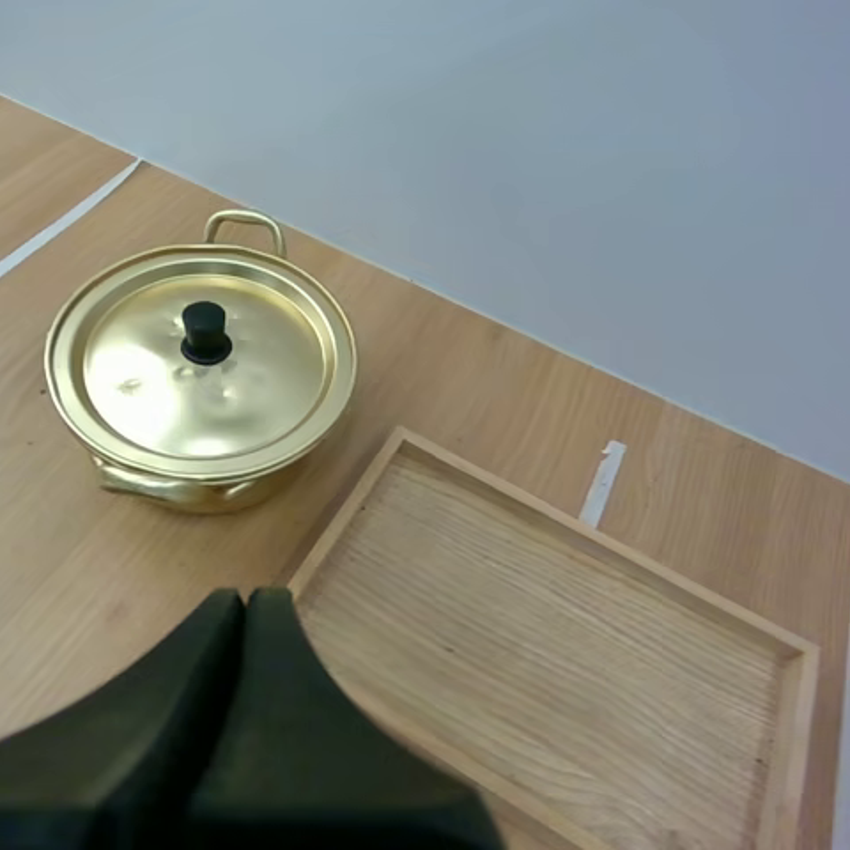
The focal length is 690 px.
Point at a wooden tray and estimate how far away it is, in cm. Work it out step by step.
Position in the image: (624, 709)
Edges: (309, 558), (797, 816)
Size in the image = sqrt((797 - 309)^2 + (816 - 558)^2) = 552 px
Real size ≈ 26.0 cm
Distance from the camera = focal length * real size / size in the image = 690 * 26.0 / 552 = 32.5 cm
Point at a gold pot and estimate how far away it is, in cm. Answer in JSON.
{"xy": [202, 362], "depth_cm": 37.1}
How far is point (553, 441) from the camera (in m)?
0.462
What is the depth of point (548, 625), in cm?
37.6
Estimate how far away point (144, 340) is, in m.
0.383
